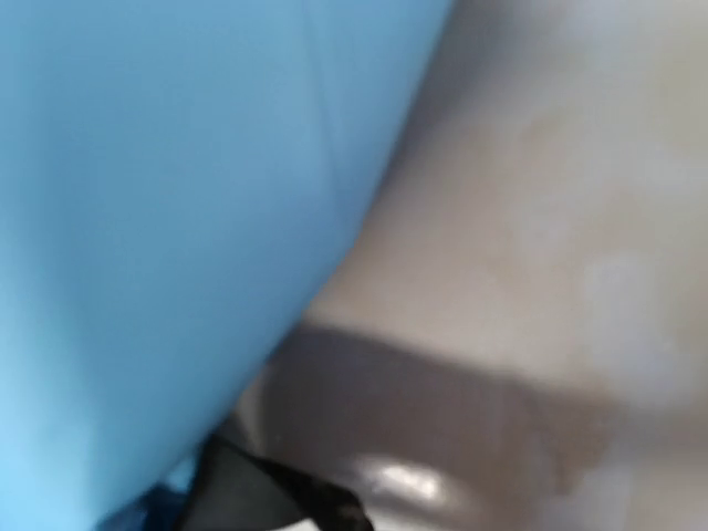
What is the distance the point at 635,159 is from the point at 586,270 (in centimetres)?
1.9

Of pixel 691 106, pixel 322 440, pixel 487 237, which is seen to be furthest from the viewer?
pixel 322 440

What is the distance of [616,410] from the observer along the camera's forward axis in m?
0.087

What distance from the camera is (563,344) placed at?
3.58 inches

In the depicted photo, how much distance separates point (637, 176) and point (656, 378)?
3.2 cm

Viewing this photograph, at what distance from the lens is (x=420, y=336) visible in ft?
0.349

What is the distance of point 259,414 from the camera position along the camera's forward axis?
0.438 ft

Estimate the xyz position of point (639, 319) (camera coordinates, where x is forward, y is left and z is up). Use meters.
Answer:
(0.083, -0.046, -0.008)

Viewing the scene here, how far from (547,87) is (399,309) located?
1.91 inches

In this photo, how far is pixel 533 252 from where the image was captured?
92 millimetres

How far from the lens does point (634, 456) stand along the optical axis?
86 mm

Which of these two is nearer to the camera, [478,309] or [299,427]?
[478,309]

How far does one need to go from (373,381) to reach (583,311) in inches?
1.76

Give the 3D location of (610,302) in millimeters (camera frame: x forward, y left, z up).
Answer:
(86, -42, -6)

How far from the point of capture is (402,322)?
0.356 feet

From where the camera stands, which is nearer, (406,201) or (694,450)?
(694,450)

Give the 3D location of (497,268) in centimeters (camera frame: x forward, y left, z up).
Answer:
(9.6, -2.6, 0.0)

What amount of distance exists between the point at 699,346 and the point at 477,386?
0.129 ft

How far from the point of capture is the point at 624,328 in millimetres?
85

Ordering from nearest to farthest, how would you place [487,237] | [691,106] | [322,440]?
[691,106]
[487,237]
[322,440]

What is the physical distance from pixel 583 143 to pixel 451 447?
6.0 cm

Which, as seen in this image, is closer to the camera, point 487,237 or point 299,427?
point 487,237

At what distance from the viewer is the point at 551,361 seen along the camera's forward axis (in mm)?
92
